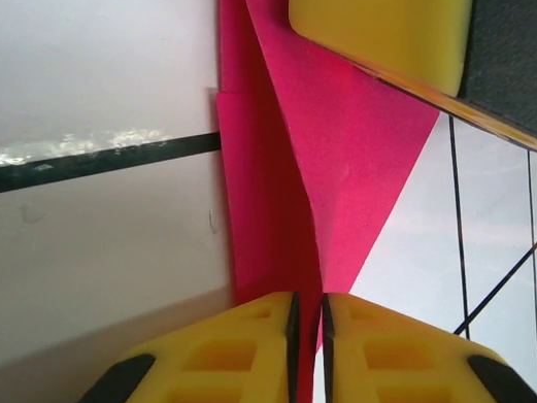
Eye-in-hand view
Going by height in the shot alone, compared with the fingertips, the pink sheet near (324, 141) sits higher.
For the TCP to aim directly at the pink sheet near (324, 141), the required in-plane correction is 3 millimetres to the right and 29 millimetres up.
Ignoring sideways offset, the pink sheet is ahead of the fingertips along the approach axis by 30 millimetres.
